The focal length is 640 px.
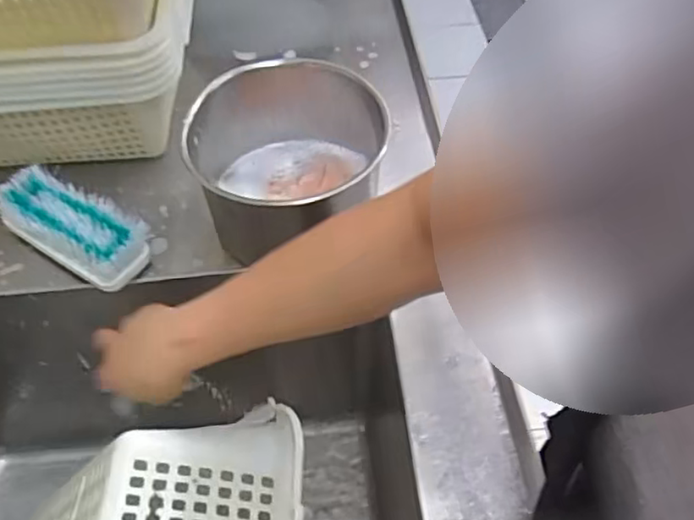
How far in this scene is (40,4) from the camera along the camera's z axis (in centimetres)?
50.4

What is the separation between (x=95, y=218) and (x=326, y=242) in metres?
0.258

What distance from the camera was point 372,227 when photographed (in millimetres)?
412

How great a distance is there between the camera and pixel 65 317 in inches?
24.11

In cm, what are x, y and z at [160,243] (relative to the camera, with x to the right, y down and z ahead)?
(-18.1, -1.7, 61.4)

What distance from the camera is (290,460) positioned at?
47.6cm

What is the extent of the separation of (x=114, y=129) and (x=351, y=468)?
51.3cm

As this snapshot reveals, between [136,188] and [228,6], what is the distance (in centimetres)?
46.8

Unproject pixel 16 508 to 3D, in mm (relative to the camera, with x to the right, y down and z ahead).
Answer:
(-415, 312, 800)

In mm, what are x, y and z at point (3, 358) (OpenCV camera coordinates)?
(-367, 106, 676)

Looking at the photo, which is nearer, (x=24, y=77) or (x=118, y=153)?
(x=24, y=77)

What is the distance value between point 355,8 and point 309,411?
69.8 cm

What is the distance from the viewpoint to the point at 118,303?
608 millimetres

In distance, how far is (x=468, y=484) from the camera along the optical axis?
1.532ft

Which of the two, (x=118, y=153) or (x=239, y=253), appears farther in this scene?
(x=118, y=153)

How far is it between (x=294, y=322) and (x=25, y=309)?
0.313 m

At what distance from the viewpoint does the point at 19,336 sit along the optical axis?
25.15 inches

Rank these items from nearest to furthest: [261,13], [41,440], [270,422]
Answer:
[270,422] → [41,440] → [261,13]

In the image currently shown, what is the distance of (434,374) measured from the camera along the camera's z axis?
1.731ft

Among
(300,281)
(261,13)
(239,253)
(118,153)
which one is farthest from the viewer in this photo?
(261,13)

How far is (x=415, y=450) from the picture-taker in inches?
19.10

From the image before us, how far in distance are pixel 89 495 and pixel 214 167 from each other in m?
0.328

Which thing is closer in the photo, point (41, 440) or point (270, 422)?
point (270, 422)
